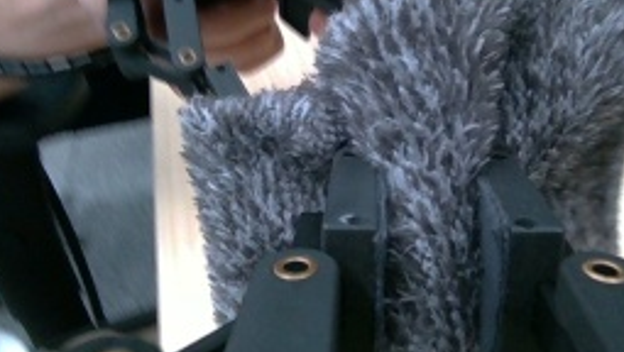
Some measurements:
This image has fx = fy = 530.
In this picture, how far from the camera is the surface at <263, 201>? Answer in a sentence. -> In camera coordinates, the surface at <263, 201> has a depth of 3.8 in.
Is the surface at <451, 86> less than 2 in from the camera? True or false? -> false
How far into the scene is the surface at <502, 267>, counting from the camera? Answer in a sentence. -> The camera is separated from the surface at <502, 267> by 3.0 in.
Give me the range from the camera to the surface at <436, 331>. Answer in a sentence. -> The surface at <436, 331> has a depth from the camera of 3.4 in.
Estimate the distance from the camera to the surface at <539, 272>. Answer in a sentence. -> In camera coordinates, the surface at <539, 272> has a depth of 2.9 in.
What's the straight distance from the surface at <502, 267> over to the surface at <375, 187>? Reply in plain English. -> Straight-line distance, the surface at <502, 267> to the surface at <375, 187>: 0.9 in.
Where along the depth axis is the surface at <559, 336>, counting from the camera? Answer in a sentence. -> The distance between the camera and the surface at <559, 336> comes out to 2.8 in.
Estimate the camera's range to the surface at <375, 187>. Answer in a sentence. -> The surface at <375, 187> is at a depth of 3.4 in.
